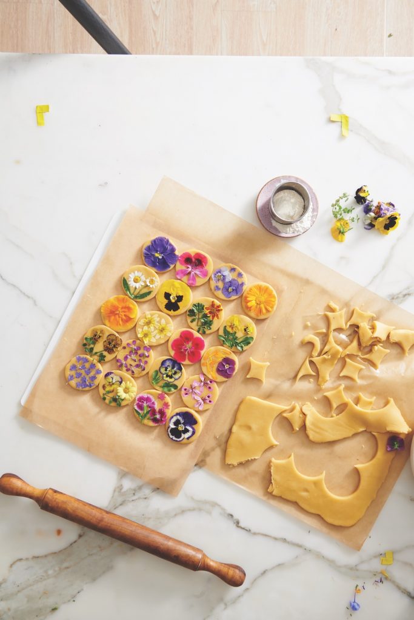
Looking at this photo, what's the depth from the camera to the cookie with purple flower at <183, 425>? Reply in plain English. The cookie with purple flower at <183, 425> lies at roughly 122 cm from the camera.
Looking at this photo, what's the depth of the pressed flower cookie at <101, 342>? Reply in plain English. The estimated depth of the pressed flower cookie at <101, 342> from the camera is 122 cm.
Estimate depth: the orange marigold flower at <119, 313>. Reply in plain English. The distance between the lens and the orange marigold flower at <119, 313> is 122 cm.
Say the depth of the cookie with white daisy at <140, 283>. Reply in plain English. The depth of the cookie with white daisy at <140, 283> is 123 cm.
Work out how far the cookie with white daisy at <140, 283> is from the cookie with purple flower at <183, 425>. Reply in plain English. The cookie with white daisy at <140, 283> and the cookie with purple flower at <183, 425> are 23 cm apart.
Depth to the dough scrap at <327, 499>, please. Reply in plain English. The camera is separated from the dough scrap at <327, 499> by 122 cm.
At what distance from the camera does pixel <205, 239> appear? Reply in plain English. The camera is separated from pixel <205, 239> by 123 cm.
